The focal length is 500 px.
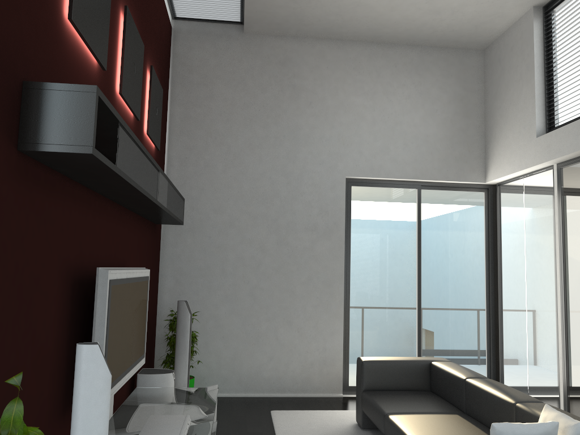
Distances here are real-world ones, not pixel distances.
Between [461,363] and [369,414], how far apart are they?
95.7 inches

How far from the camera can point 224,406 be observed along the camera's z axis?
5492mm

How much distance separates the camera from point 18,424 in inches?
24.1

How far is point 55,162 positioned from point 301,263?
13.5 ft

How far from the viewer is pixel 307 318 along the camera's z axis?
6131 millimetres

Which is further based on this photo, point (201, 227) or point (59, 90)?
point (201, 227)

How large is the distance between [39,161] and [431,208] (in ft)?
17.1

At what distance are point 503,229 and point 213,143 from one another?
3808mm

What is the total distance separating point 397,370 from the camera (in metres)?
4.85

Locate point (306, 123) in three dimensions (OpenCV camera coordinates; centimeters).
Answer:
(21, -119, 637)

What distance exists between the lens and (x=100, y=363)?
2188 mm

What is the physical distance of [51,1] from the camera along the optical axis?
2415mm

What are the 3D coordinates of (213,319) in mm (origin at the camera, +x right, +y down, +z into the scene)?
(-912, 1225, 6016)

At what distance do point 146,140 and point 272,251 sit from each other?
2.07 metres

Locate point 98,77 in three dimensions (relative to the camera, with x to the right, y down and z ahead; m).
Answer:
(-1.23, -0.90, 3.23)

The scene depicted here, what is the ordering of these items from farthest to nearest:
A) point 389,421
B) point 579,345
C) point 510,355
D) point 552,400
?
point 510,355 > point 552,400 > point 579,345 > point 389,421

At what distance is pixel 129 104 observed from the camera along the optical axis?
391 cm

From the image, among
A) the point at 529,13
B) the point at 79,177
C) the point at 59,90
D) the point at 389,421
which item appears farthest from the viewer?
the point at 529,13

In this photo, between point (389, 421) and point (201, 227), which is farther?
point (201, 227)

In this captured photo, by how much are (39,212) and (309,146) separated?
4.32 meters

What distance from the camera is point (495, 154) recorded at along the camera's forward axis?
6315mm

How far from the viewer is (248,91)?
6337 millimetres

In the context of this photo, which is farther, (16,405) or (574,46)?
(574,46)
